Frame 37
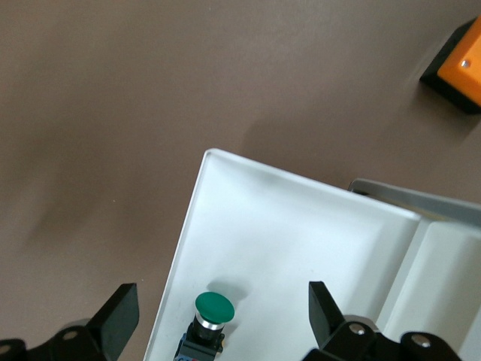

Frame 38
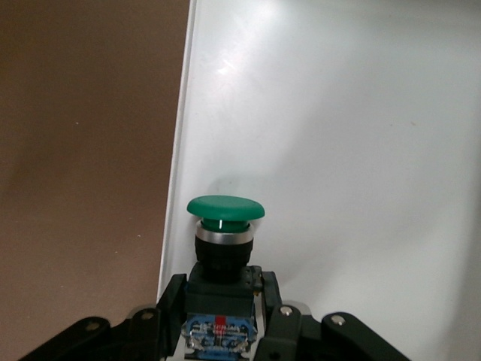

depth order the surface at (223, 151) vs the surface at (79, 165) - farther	the surface at (79, 165)
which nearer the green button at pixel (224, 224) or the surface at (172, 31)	the green button at pixel (224, 224)
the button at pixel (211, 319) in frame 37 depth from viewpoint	25.6 centimeters
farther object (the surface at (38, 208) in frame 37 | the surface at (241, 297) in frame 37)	the surface at (38, 208) in frame 37
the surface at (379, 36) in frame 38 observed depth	16.3 centimeters
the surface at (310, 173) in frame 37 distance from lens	35.9 centimeters
